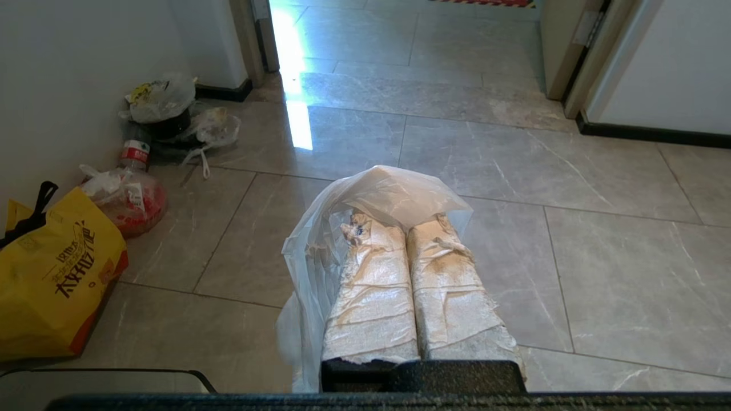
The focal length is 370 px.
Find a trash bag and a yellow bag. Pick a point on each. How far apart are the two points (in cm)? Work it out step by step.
Trash bag: pixel (125, 192), depth ≈ 87.3 cm
Yellow bag: pixel (61, 261), depth ≈ 68.2 cm
Gap across the image ≈ 13.8 cm
Depth gap = 87.3 - 68.2 = 19.1 cm
Straight-line distance = √(gap across the image² + depth gap²) = √(13.8² + 19.1²) = 23.6 cm
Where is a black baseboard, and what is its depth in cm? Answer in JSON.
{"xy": [607, 130], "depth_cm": 121.5}
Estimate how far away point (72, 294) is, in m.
0.70
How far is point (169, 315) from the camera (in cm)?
79.4
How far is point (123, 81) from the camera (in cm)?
102.6
